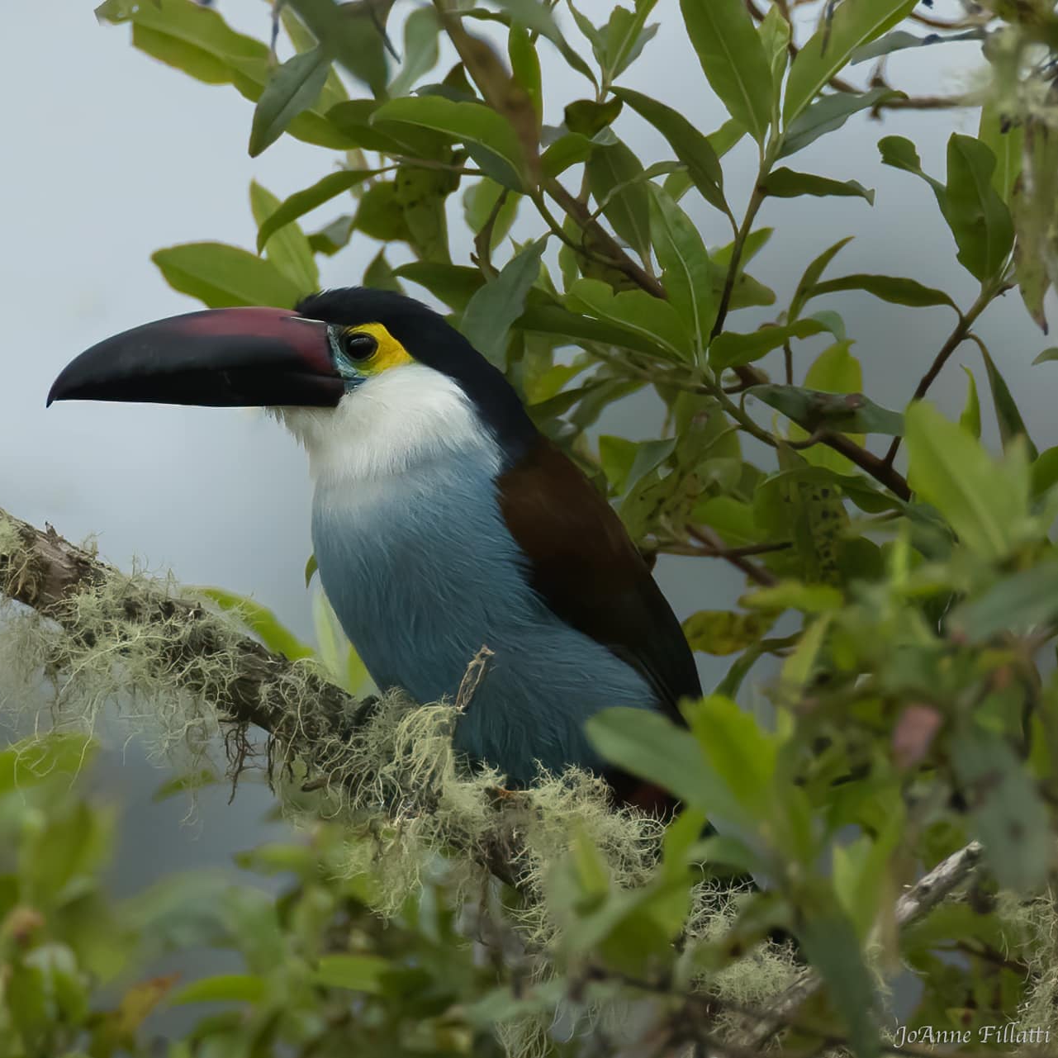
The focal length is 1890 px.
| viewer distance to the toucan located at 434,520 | 60.1 cm |
